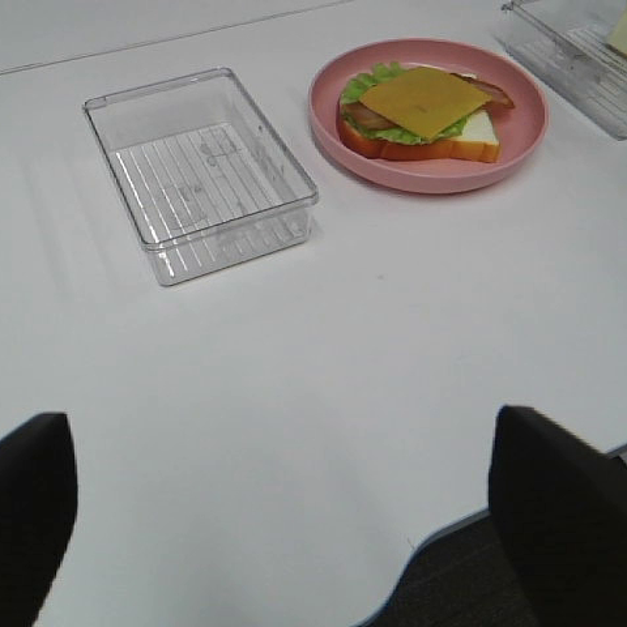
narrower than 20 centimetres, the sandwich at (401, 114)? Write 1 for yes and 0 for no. 1
